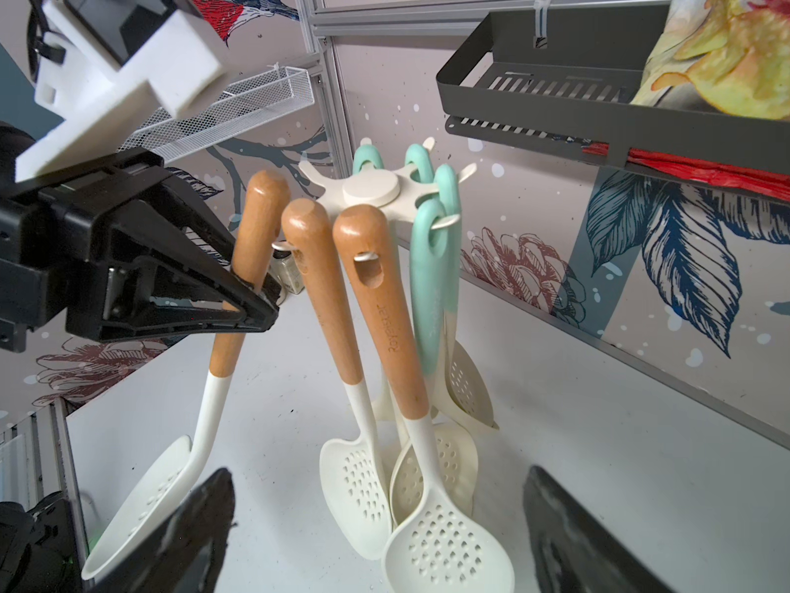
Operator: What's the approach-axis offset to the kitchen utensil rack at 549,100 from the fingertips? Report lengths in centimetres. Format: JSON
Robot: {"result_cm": 27.2}
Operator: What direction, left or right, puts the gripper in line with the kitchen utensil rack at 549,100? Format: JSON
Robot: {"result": "right"}
